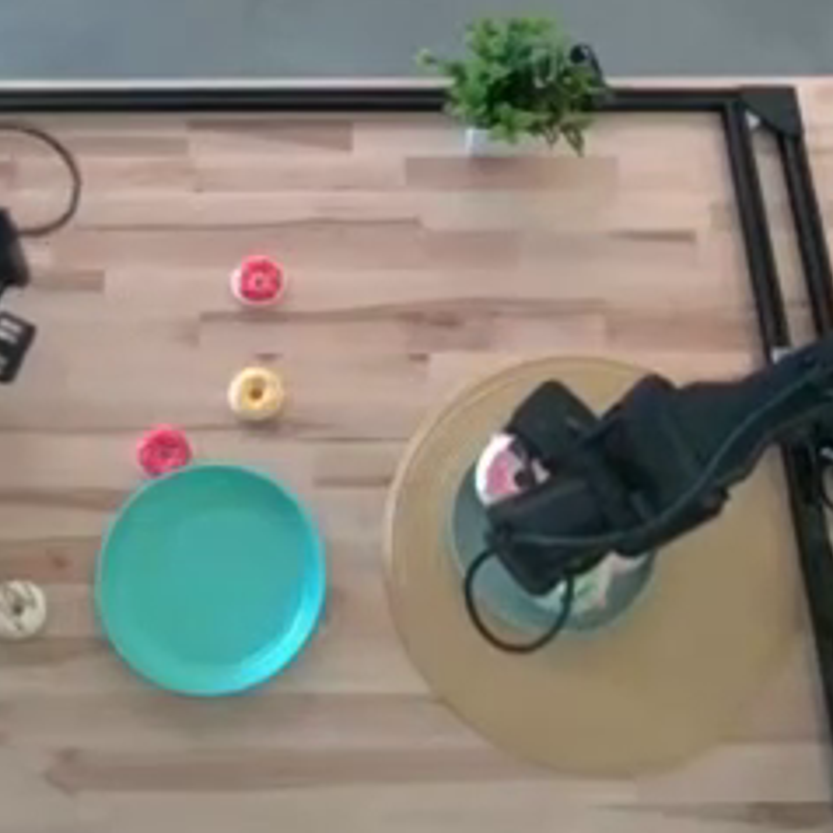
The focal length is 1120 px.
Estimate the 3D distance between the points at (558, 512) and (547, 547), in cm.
2.4
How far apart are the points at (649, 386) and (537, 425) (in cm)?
10.1
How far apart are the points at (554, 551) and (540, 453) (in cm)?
10.9
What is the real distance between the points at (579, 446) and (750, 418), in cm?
10.8
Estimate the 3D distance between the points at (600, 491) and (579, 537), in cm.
3.3
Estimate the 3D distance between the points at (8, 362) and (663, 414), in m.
0.533
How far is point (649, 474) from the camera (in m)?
0.668
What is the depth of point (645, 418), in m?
0.671
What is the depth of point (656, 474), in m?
0.664
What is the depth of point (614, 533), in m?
0.701
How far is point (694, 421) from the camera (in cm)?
66.4
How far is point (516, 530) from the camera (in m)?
0.711
